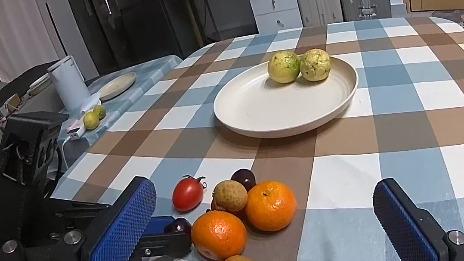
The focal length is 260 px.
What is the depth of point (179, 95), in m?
0.517
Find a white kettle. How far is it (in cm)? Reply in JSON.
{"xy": [66, 77], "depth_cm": 97.1}
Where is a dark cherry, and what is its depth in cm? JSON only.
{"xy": [248, 178], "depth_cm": 24.6}
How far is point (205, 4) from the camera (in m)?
2.656
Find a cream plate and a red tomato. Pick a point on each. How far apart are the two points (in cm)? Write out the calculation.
Cream plate: at (255, 106), depth ~ 38.6 cm
Red tomato: at (188, 191), depth ~ 24.5 cm
Offset across the image ~ 10.6 cm
Depth offset = 38.6 - 24.5 = 14.1 cm
Straight-line distance = sqrt(offset across the image**2 + depth offset**2) = sqrt(10.6**2 + 14.1**2) = 17.6 cm
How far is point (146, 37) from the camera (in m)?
2.495
